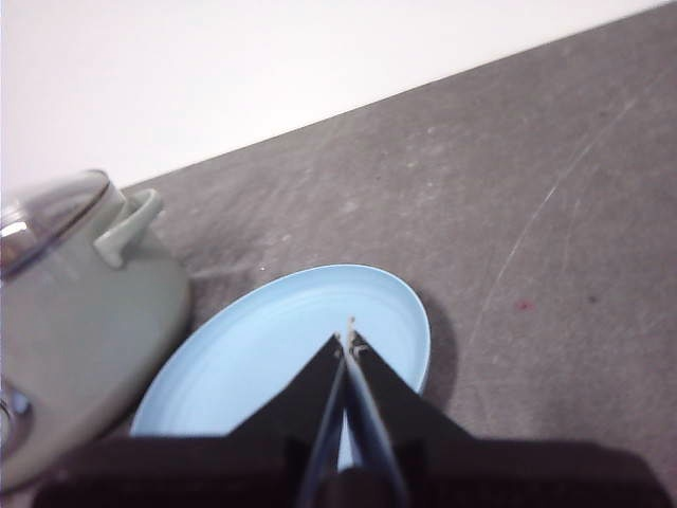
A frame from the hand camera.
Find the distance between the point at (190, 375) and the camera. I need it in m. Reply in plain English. The range from the camera to the point at (190, 375) is 0.346 m.
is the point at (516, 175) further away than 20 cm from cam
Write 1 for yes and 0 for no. 1
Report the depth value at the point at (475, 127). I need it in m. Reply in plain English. Relative to the camera, the point at (475, 127) sits at a depth of 0.537 m.
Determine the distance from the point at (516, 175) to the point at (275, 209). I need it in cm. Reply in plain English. Measured point to point, the point at (516, 175) and the point at (275, 209) are 28.3 cm apart.
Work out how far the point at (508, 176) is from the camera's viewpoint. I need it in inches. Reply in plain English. From where the picture was taken, the point at (508, 176) is about 16.7 in away.
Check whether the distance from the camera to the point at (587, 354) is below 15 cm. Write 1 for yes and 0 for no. 0
